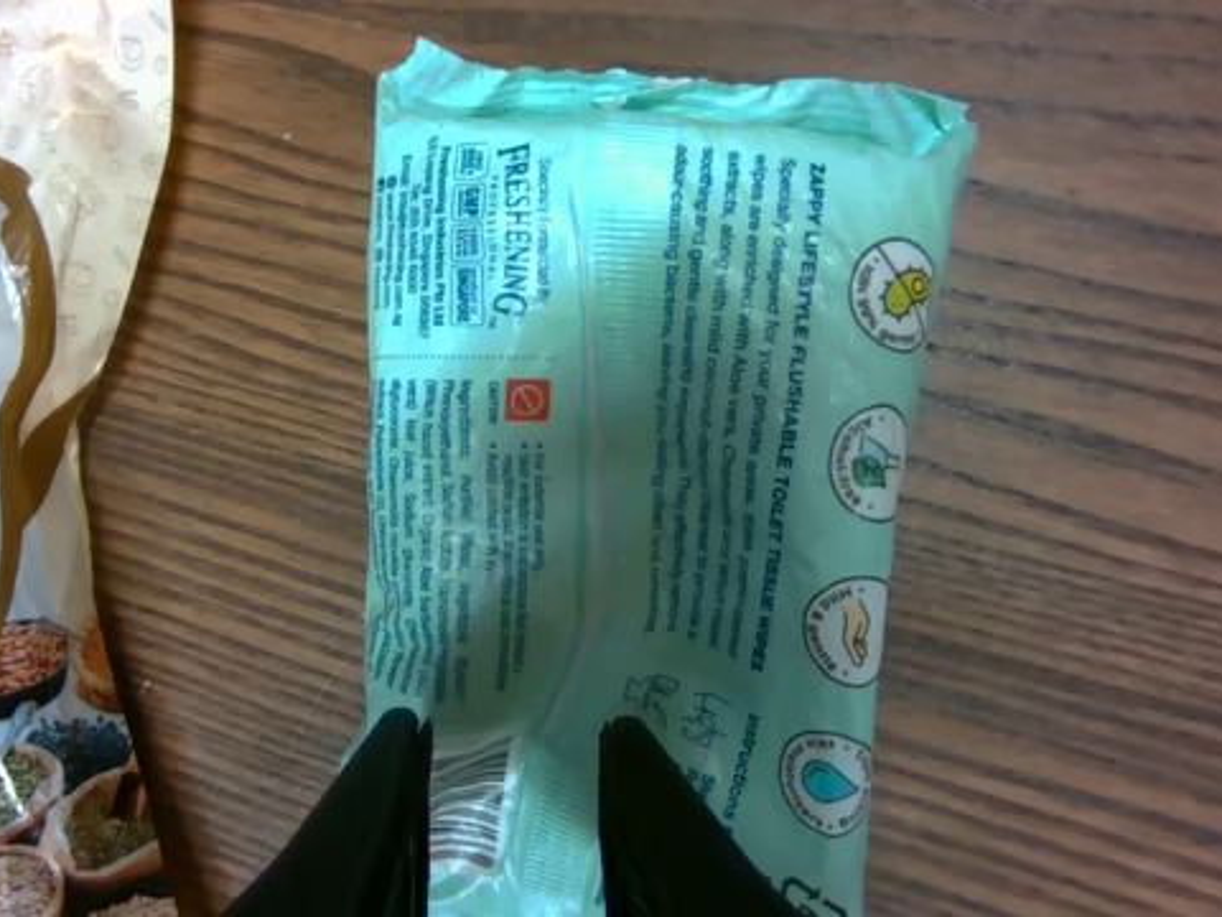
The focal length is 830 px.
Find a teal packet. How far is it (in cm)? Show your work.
Position in the image: (660, 243)
Edge pixels: (370, 473), (892, 520)
Span in the image = √((892 − 370)² + (520 − 473)²) = 524 px
Real span ≈ 6.3 cm
Distance from the camera = focal length × real span / span in the image = 830 × 6.3 / 524 = 10.0 cm
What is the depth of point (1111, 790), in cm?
11.5
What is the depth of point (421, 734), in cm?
8.7
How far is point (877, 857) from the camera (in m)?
0.121
